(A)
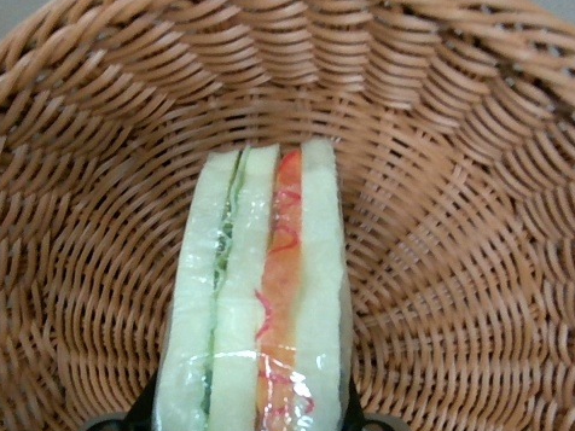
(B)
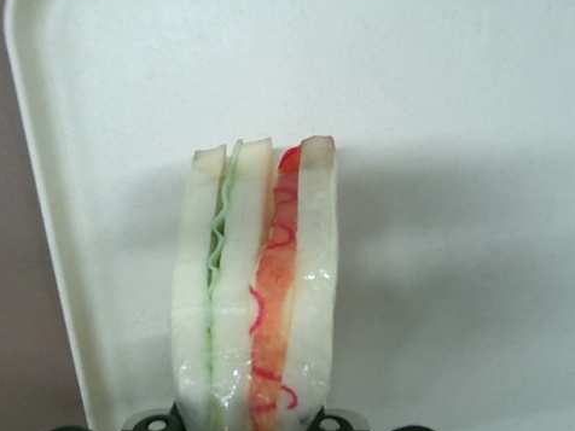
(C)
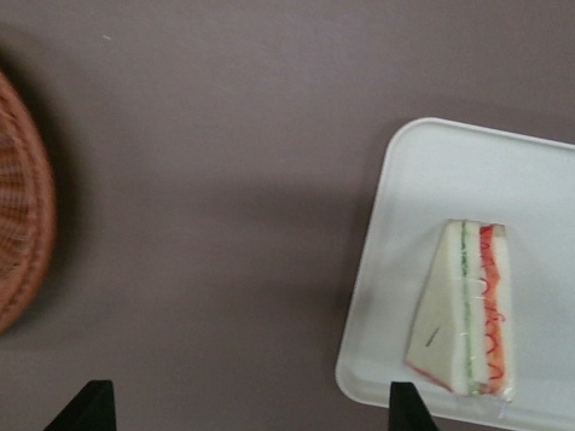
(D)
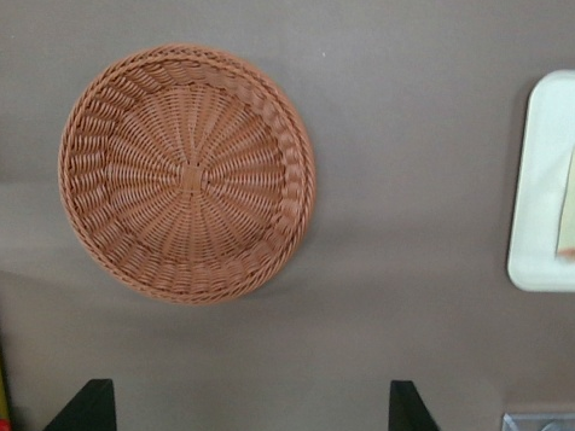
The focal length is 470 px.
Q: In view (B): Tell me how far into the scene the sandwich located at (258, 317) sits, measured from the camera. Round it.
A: Around 12 centimeters.
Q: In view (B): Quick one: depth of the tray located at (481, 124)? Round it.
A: Looks like 20 centimeters.
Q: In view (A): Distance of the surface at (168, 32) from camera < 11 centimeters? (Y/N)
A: N
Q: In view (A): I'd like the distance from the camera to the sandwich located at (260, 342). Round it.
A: 12 centimeters, roughly.
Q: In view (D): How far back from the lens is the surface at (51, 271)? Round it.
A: It's roughly 61 centimeters from the lens.
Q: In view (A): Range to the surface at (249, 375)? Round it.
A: Around 12 centimeters.
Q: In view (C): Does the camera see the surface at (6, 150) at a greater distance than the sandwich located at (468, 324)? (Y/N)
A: Y
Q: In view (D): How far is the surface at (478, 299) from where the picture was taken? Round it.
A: Depth: 61 centimeters.
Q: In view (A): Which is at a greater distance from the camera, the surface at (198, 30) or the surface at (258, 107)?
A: Probably the surface at (258, 107).
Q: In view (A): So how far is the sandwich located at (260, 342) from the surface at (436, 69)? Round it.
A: About 10 centimeters, straight-line.
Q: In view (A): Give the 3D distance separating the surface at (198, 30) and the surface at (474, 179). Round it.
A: Somewhere around 11 centimeters.
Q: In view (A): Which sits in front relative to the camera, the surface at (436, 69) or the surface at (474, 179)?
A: The surface at (436, 69), it seems.
